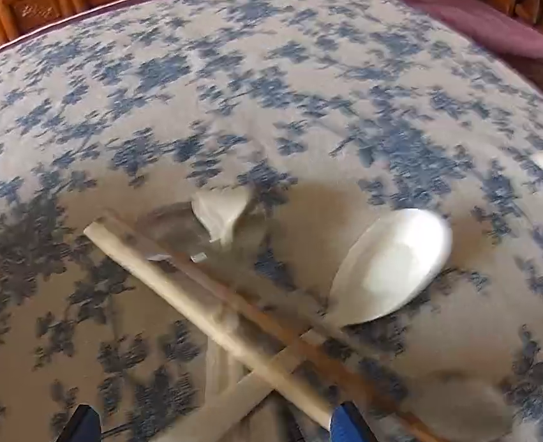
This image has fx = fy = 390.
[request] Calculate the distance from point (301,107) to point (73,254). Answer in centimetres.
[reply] around 17.5 centimetres
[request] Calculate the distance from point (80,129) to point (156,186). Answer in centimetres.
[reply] around 10.4 centimetres
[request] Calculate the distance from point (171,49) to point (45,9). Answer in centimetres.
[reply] around 92.1 centimetres
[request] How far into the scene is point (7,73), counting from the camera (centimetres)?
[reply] around 38.2 centimetres
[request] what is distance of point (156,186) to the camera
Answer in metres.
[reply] around 0.213 metres
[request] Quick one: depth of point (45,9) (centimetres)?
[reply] around 91.1 centimetres
